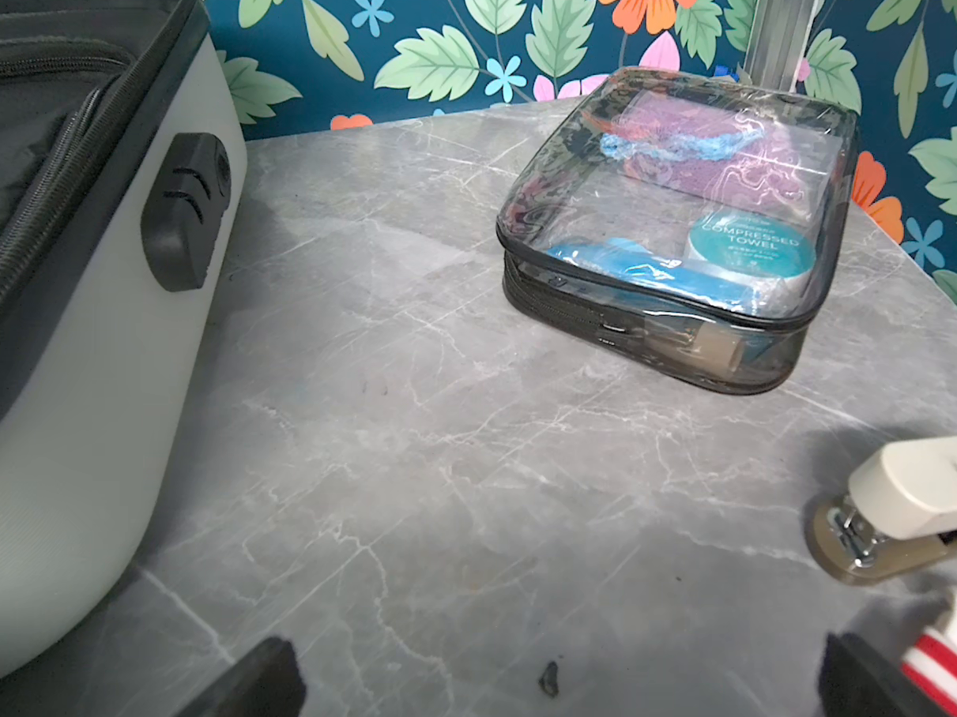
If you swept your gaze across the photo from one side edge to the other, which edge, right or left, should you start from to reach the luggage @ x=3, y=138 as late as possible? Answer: right
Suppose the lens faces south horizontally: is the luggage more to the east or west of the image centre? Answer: east
